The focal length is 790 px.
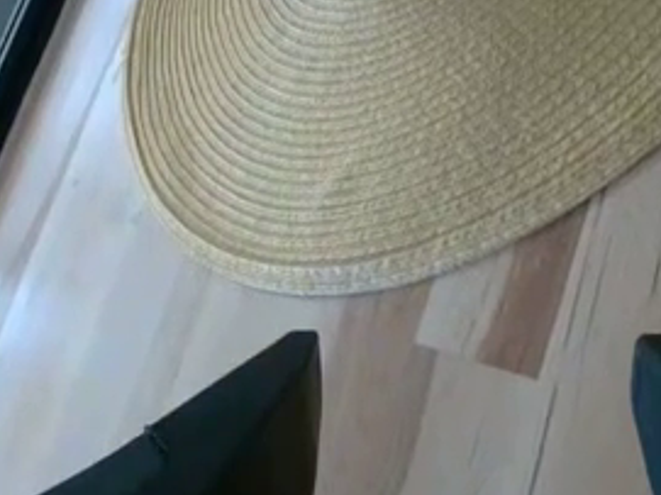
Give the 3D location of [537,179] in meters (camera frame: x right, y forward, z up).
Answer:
(0.060, 0.223, 0.020)

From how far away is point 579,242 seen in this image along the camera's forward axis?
209 millimetres

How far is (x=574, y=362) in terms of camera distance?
20.0 centimetres

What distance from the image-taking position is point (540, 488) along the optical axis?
195 mm

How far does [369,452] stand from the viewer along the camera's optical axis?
236 millimetres

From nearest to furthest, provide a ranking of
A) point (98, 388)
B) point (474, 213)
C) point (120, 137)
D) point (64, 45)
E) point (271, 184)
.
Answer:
point (474, 213) → point (271, 184) → point (98, 388) → point (120, 137) → point (64, 45)

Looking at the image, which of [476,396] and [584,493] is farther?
[476,396]

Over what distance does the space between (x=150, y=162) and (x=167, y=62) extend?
0.181 ft

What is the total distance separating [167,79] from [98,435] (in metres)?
0.167

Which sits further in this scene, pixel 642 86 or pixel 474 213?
pixel 474 213

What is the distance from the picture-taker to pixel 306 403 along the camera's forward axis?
9.4 centimetres

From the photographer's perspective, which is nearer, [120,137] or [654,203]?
[654,203]

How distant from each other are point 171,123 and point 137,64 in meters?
0.058

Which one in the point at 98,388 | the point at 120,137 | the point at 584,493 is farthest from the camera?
the point at 120,137

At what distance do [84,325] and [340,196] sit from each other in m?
0.156

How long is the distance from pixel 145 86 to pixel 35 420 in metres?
0.165

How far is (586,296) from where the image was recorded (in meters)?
0.203

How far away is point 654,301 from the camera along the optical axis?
18.9 cm

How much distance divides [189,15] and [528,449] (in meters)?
0.284

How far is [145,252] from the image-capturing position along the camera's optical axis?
0.356 metres

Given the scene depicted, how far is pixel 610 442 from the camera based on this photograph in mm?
186

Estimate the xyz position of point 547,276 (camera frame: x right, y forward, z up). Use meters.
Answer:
(0.060, 0.213, -0.008)

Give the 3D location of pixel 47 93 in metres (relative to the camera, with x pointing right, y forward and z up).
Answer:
(-0.165, 0.486, 0.091)
